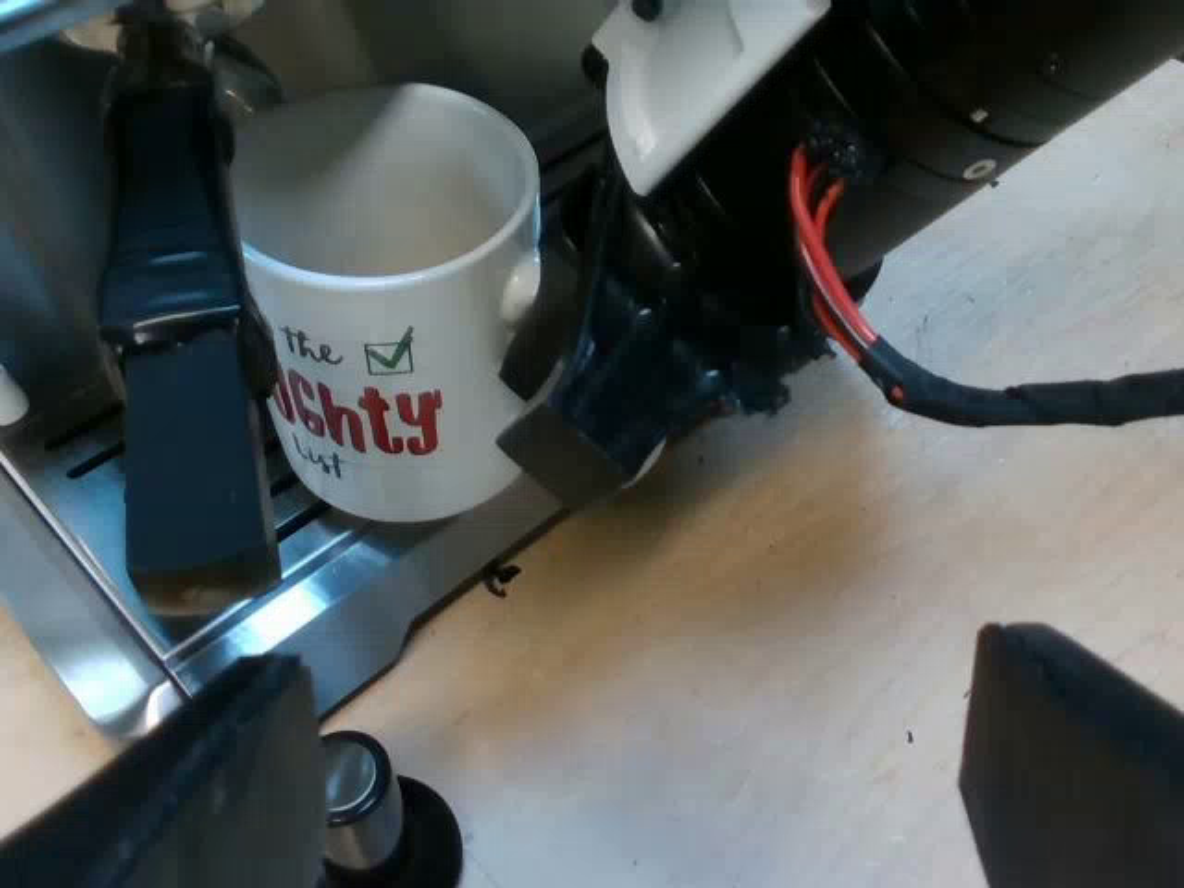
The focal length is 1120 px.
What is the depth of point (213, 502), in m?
0.173
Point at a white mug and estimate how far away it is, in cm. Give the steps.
Location: (389, 202)
Edge pixels: (378, 89), (411, 521)
Apparent size = sqrt((411 - 378)^2 + (521 - 89)^2) = 433 px
Physical size: about 12.2 cm
Distance from the camera = focal length * physical size / apparent size = 1120 * 12.2 / 433 = 31.6 cm
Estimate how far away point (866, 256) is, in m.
0.216
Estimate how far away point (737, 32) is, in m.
0.185
